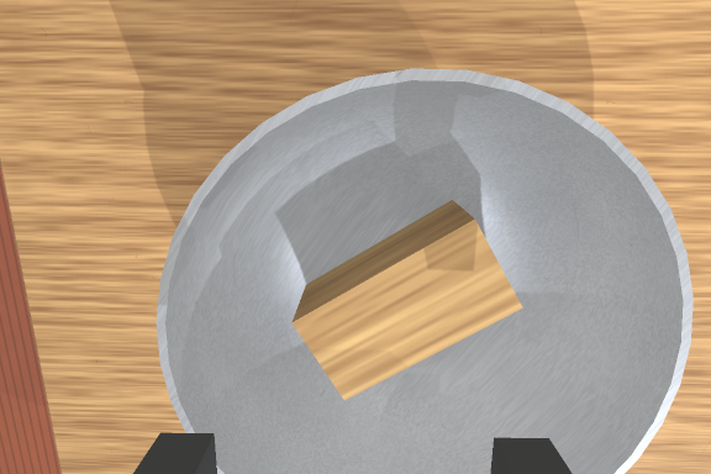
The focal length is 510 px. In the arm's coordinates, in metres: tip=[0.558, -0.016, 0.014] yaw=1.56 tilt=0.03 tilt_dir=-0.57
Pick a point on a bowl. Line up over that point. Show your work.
Bowl: at (451, 405)
Where the gripper would land: (355, 383)
Offset right in the picture ≈ 0.042 m
Offset up in the picture ≈ -0.031 m
Picture right, in the arm's axes = (cos(yaw), sin(yaw)) = (cos(1.56), sin(1.56)) = (0.011, 1.000)
Picture up, in the arm's axes = (-sin(yaw), cos(yaw)) = (-1.000, 0.011)
Move = offset right × picture right + offset up × picture up = 0.042 × (0.011, 1.000) + (-0.031) × (-1.000, 0.011) = (0.031, 0.042) m
Goal = tip + move = (0.558, -0.016) + (0.031, 0.042) = (0.589, 0.026) m
Length of the move = √(0.031² + 0.042²) = 0.052 m
Lined up already (within 0.02 m)? 0.052 ≥ 0.02, so no
